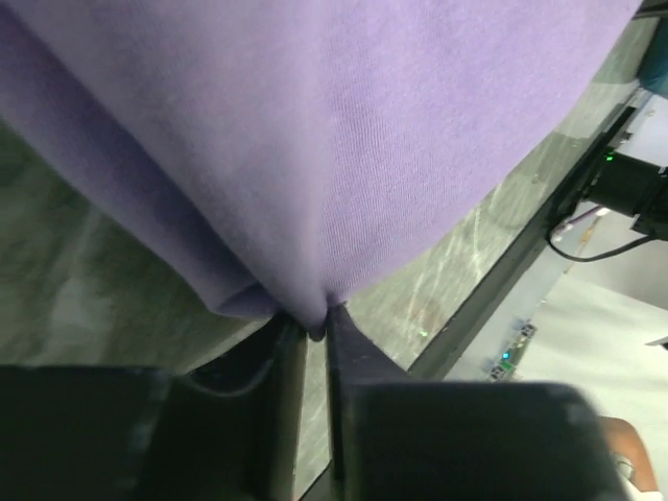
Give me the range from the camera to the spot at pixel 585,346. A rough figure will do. 125 centimeters
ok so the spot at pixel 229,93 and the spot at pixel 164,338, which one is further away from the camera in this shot The spot at pixel 164,338
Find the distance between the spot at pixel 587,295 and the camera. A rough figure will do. 115 centimeters
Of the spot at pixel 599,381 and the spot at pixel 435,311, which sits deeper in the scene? The spot at pixel 599,381
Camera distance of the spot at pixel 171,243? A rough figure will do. 10 centimeters
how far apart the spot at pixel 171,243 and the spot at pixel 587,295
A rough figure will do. 131 centimeters
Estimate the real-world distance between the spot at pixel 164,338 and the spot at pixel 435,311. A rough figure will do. 24 centimeters
